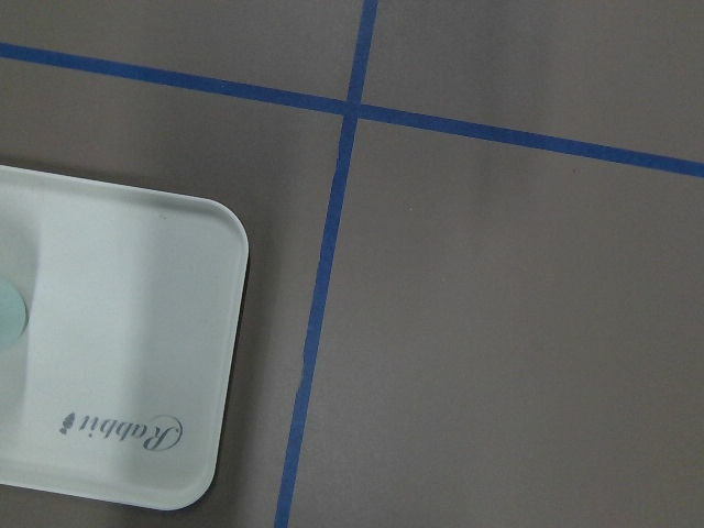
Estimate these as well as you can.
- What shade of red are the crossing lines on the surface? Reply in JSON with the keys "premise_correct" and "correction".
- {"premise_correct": false, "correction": "The crossing lines are blue, not red."}
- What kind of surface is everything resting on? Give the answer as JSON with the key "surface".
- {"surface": "a flat, plain grey-brown surface"}
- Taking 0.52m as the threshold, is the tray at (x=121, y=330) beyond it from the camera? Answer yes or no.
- No
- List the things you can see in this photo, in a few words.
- White tray, pale green rounded object, blue lines
